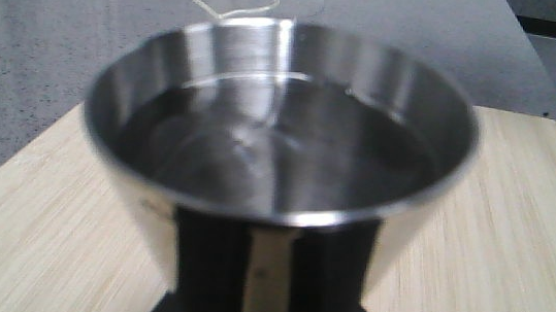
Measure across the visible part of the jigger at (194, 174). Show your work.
Physical size ≈ 4.1 cm
Opposite edges: (86, 121), (385, 269)
Apparent size = sqrt((385 - 86)^2 + (269 - 121)^2) = 334 px
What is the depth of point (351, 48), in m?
0.091
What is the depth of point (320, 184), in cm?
9.5
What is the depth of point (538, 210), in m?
0.244
